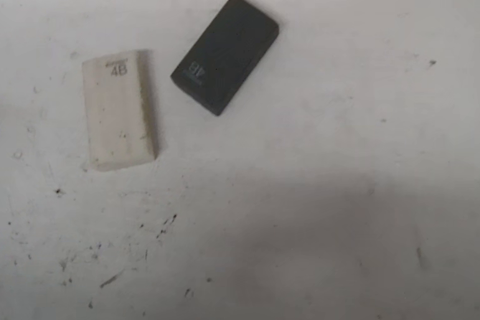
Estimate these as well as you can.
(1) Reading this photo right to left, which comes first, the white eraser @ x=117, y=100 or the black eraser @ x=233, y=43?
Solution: the black eraser
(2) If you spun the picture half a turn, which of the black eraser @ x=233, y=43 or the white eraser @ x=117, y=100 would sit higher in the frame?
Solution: the white eraser
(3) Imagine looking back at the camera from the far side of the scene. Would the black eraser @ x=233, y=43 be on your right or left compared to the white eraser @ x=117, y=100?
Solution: left
